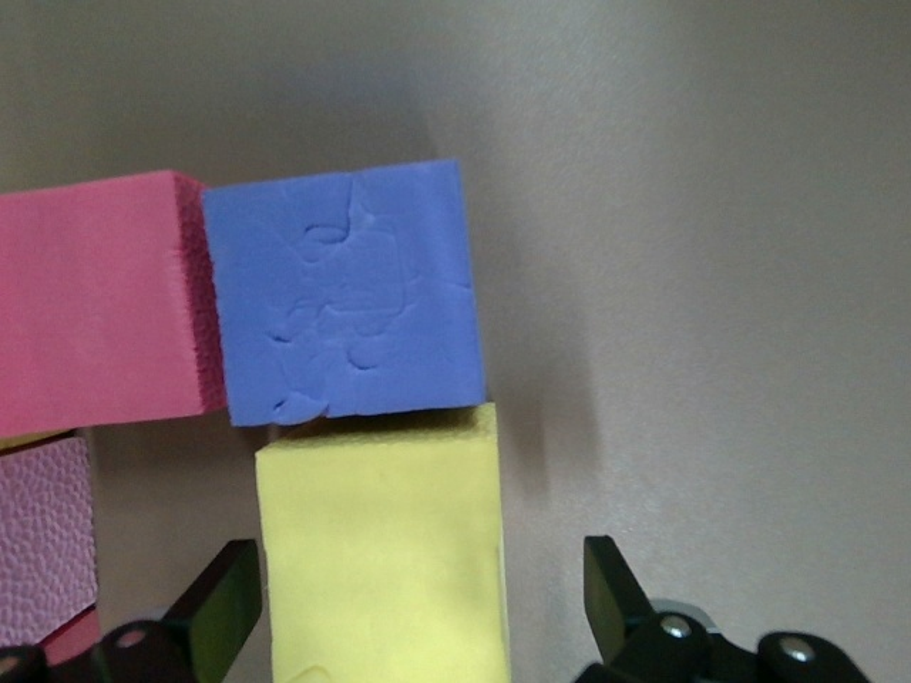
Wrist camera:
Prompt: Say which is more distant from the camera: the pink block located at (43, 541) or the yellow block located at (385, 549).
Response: The pink block.

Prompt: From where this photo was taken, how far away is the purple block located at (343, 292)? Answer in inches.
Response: 5 inches.

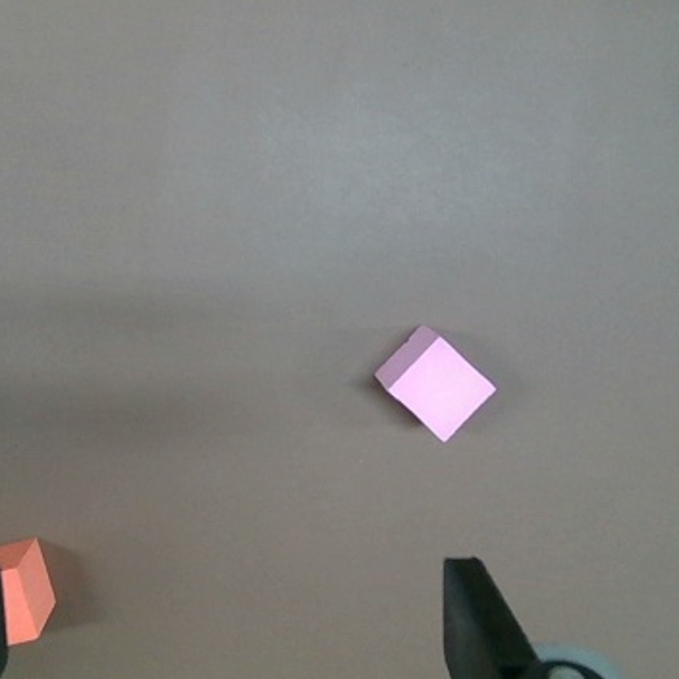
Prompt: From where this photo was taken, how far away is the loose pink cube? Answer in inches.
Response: 23 inches.

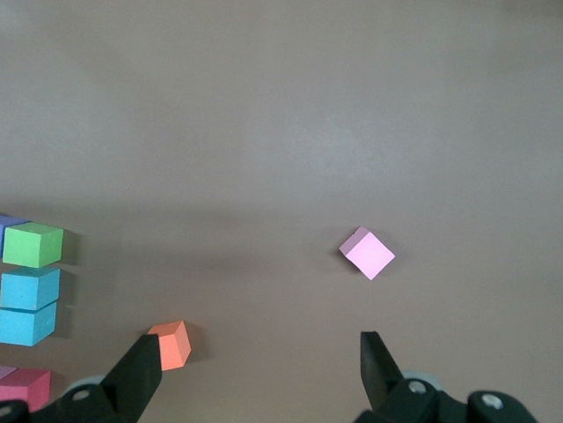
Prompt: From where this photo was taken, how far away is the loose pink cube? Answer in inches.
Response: 22 inches.

